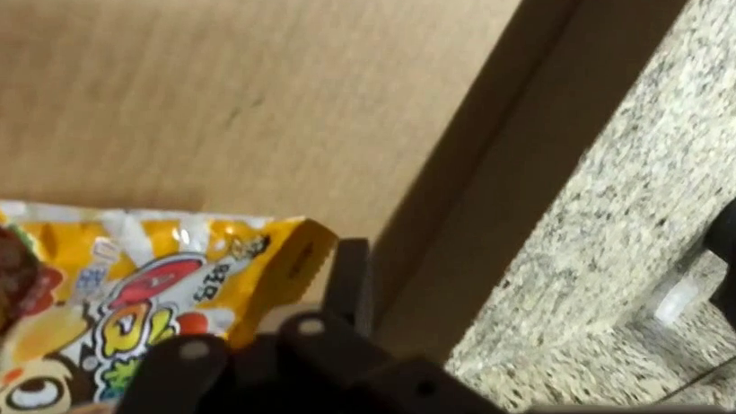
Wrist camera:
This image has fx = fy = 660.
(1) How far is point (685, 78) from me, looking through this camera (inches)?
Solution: 14.2 in
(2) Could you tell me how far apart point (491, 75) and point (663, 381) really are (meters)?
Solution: 0.438 m
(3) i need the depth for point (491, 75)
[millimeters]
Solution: 246 mm
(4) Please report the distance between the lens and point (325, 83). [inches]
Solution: 8.1 in
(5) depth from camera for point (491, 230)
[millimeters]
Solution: 257 mm
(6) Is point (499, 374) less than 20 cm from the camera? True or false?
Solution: false
